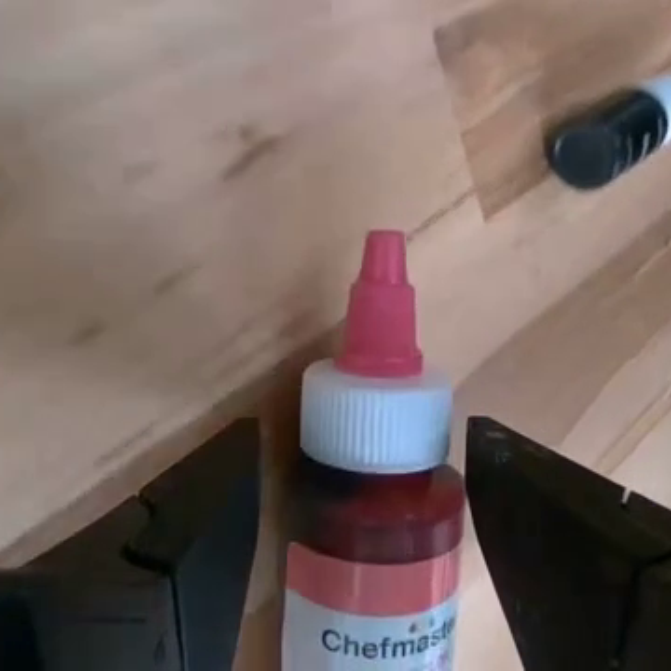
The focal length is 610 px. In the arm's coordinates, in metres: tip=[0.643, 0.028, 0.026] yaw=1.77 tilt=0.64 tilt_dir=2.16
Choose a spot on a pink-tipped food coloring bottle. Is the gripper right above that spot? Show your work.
Pink-tipped food coloring bottle: at (371, 448)
Going straight down, the gripper lands at: (369, 440)
Gap right in the picture: about -0.007 m
Gap up in the picture: about 0.001 m
Picture right, in the arm's axes = (cos(yaw), sin(yaw)) = (cos(1.77), sin(1.77)) = (-0.198, 0.980)
Picture up, in the arm's axes = (-sin(yaw), cos(yaw)) = (-0.980, -0.198)
Move = gap right * picture right + gap up * picture up = -0.007 * (-0.198, 0.980) + 0.001 * (-0.980, -0.198) = (0.000, -0.007) m
New position = tip + move = (0.643, 0.028) + (0.000, -0.007) = (0.643, 0.021) m
Distance to move = sqrt(0.000^2 + (-0.007)^2) = 0.007 m
Lined up (within 0.02 m)? 0.007 < 0.02, so yes
